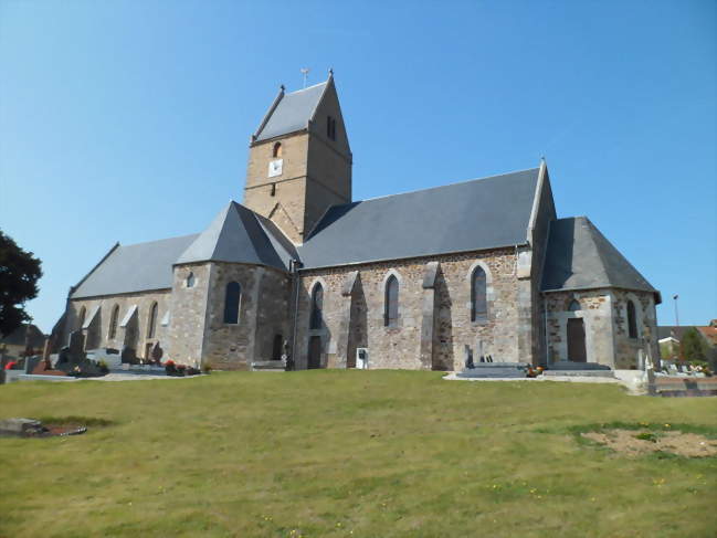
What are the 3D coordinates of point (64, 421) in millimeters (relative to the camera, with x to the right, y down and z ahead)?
(-8317, 4313, 15382)

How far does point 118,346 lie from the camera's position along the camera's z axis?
122 ft

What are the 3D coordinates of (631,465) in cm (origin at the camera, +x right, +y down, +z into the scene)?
(481, 347, 959)

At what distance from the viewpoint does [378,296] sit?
29.2 m

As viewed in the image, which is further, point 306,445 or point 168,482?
point 306,445

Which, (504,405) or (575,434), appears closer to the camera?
(575,434)

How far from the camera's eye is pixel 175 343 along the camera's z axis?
29708 millimetres

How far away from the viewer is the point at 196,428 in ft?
47.4

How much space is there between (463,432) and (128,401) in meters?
11.7

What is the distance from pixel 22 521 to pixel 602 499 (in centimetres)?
857

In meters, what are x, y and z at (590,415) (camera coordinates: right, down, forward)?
(5.85, 3.71, 13.73)

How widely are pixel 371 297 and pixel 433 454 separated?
1854cm

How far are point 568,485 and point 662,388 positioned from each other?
11020 mm

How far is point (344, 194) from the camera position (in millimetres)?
40873

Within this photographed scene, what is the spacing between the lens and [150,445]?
12.8m

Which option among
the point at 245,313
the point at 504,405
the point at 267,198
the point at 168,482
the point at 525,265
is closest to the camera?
the point at 168,482

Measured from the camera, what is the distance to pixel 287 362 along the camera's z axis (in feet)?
91.4

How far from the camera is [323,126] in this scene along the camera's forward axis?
131 feet

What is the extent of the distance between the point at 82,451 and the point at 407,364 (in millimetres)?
17405

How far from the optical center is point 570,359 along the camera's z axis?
82.2 ft

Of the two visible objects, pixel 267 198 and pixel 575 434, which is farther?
pixel 267 198

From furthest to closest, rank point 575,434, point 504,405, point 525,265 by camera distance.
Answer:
point 525,265, point 504,405, point 575,434

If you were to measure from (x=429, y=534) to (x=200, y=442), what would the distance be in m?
7.36
